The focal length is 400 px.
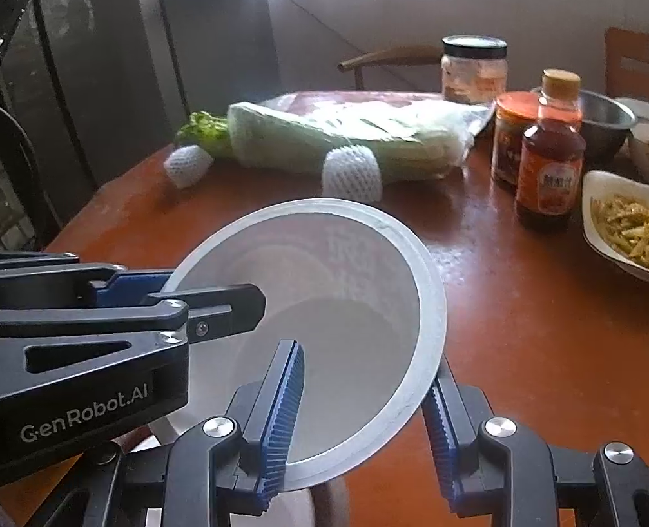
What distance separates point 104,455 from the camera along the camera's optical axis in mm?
71

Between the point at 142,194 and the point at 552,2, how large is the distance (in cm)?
129.8

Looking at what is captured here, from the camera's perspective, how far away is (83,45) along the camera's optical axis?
845 mm

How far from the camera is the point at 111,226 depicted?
0.469 metres

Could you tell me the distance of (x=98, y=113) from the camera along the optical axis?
99.1 centimetres

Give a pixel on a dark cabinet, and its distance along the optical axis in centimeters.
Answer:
[75,19], 79.4 centimeters

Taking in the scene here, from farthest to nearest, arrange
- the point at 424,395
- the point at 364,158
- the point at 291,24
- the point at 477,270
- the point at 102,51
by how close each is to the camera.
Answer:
the point at 291,24 > the point at 102,51 > the point at 364,158 > the point at 477,270 > the point at 424,395

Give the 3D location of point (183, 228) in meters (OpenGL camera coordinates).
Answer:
(-0.163, 0.039, -0.437)

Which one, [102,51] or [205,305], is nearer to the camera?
[205,305]

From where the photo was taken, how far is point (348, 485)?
0.675ft

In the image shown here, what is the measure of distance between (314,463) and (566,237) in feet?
1.137

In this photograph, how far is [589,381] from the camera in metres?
0.221

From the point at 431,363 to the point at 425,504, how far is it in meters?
0.144

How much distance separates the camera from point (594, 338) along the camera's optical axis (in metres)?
0.245

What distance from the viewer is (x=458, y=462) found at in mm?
72

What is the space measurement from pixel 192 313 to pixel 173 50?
100.0 centimetres

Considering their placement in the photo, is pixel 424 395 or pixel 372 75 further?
pixel 372 75

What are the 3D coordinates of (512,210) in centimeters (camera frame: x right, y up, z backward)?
(19.5, 5.5, -37.8)
